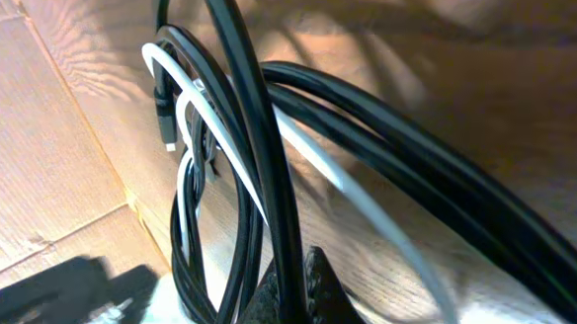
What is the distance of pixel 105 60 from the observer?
0.825 feet

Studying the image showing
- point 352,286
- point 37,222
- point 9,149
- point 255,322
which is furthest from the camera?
point 37,222

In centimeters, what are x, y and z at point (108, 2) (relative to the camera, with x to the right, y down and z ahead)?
(-10.0, -8.9, 17.8)

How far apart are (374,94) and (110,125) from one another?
16.35 inches

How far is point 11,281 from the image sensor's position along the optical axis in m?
0.605

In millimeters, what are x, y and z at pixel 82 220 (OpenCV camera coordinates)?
(-417, 119, 649)

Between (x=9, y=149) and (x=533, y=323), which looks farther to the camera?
(x=9, y=149)

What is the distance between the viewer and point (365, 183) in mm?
85

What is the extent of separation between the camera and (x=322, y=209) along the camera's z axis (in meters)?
0.105

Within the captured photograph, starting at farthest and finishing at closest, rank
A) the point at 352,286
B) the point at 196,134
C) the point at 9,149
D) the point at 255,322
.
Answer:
1. the point at 9,149
2. the point at 196,134
3. the point at 352,286
4. the point at 255,322

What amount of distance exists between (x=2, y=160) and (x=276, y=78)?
0.684 meters

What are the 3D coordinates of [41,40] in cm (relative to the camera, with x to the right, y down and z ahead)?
(-42.2, -20.8, 54.8)

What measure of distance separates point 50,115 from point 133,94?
47.5cm

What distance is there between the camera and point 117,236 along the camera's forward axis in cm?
69.6

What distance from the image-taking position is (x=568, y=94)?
0.133 ft

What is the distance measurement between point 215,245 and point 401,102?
0.703 feet

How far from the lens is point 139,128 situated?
0.884 ft

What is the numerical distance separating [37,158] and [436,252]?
2.310ft

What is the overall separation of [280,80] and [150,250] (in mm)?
774

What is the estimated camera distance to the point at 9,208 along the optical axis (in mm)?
575

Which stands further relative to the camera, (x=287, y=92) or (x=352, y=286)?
(x=352, y=286)

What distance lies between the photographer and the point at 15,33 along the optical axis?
1.740 ft
